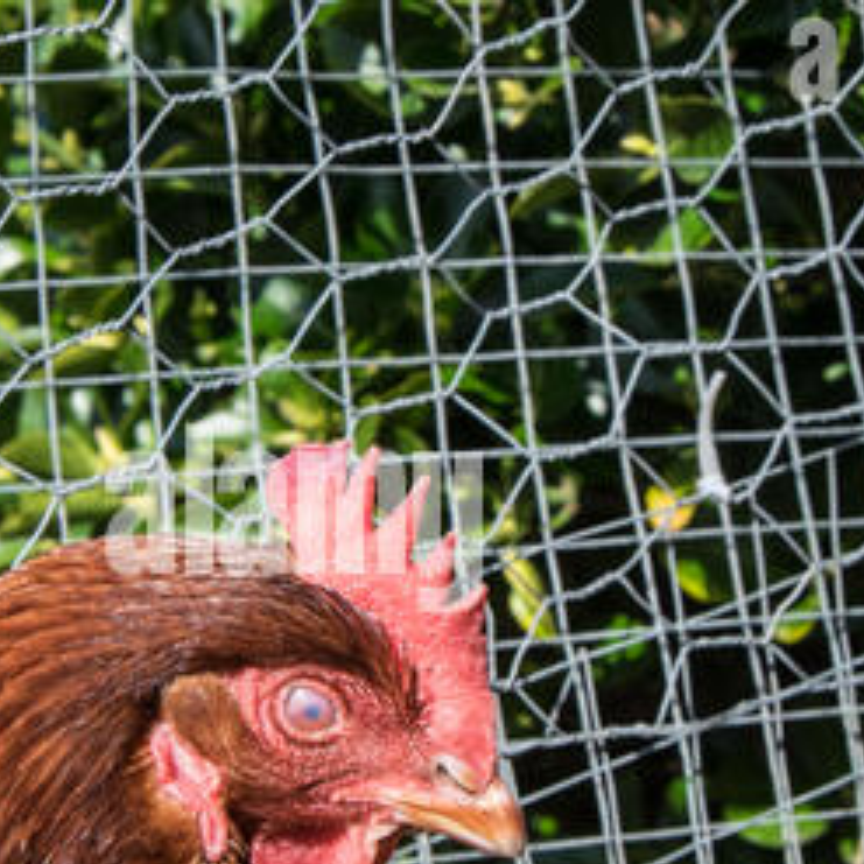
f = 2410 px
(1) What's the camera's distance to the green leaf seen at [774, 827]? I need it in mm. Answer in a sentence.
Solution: I'd say 753 millimeters.
